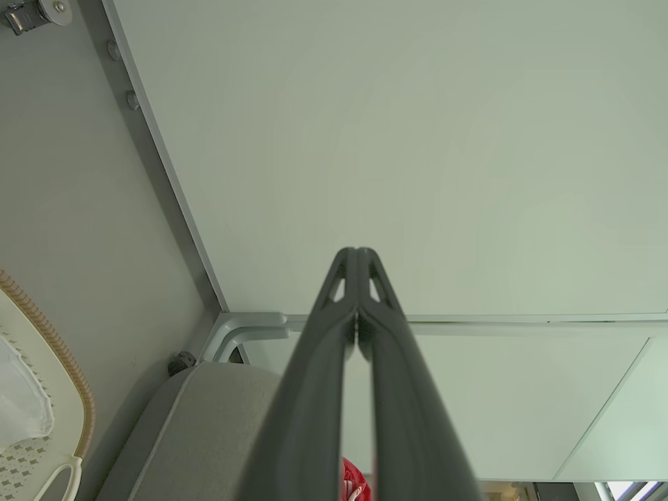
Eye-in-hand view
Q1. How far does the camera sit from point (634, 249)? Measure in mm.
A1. 700

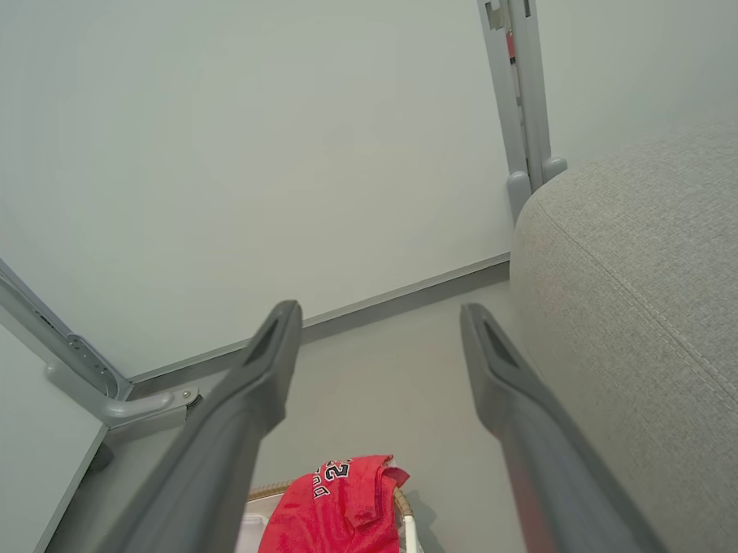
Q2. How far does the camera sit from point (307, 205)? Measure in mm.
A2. 727

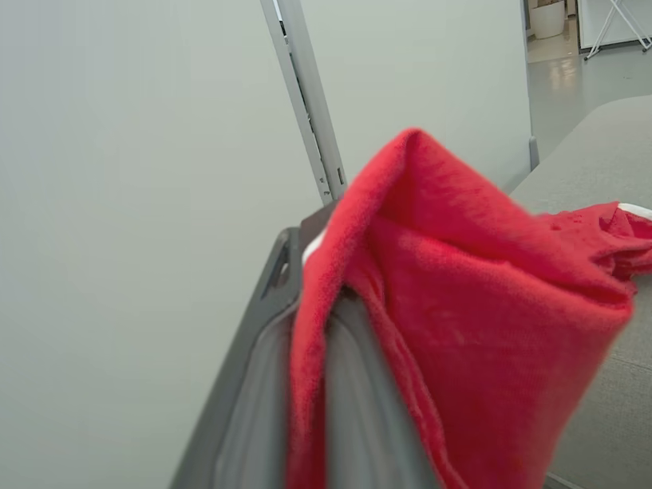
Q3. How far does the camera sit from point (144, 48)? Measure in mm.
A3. 503

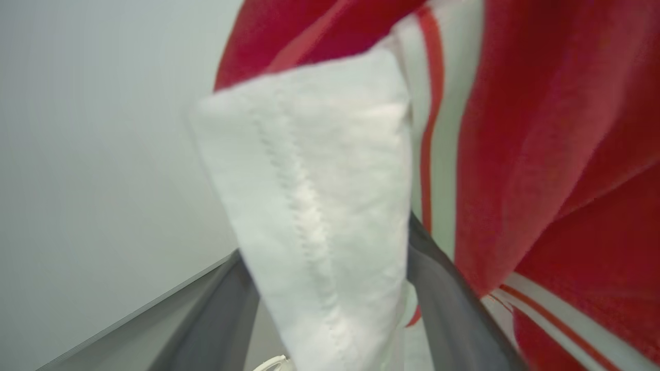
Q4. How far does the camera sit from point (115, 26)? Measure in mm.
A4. 355

